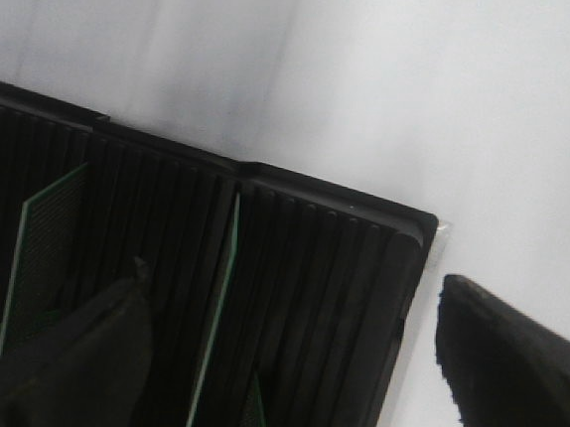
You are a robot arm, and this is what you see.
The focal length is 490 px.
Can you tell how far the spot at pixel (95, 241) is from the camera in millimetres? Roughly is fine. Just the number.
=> 232
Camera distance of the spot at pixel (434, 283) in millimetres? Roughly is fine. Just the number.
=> 232
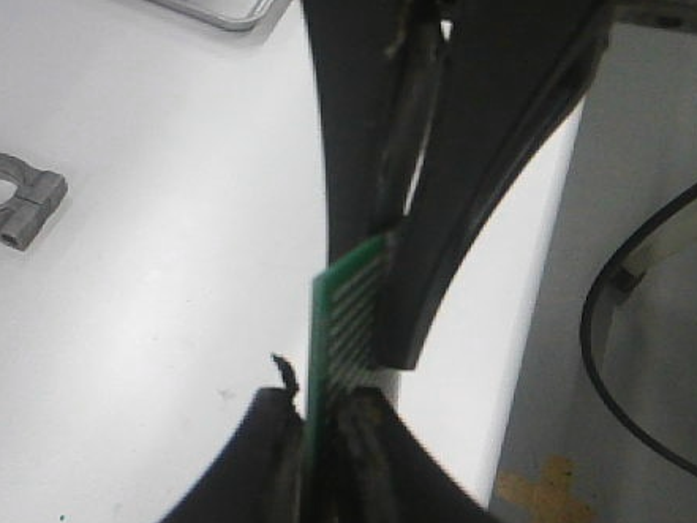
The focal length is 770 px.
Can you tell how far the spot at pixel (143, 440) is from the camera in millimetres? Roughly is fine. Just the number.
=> 296
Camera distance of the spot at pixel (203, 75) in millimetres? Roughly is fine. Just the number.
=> 408
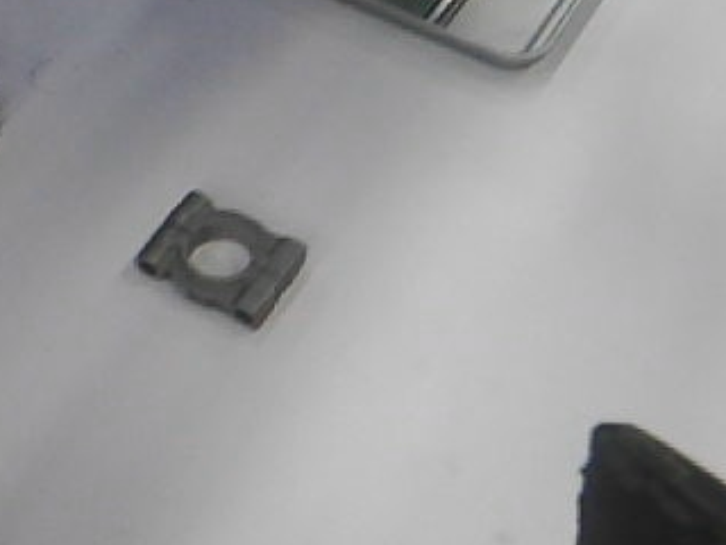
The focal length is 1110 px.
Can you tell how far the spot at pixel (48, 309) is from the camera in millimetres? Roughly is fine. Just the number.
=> 397
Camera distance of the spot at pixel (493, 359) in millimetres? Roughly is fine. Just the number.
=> 405
